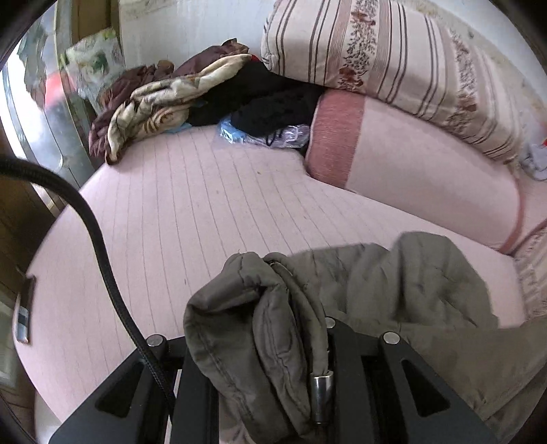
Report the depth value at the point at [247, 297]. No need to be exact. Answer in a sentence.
The range from the camera to the point at [247, 297] is 77 mm.

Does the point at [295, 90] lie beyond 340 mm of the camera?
Yes

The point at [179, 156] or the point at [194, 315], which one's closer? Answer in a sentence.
In the comparison between the point at [194, 315] and the point at [179, 156], the closer to the camera is the point at [194, 315].

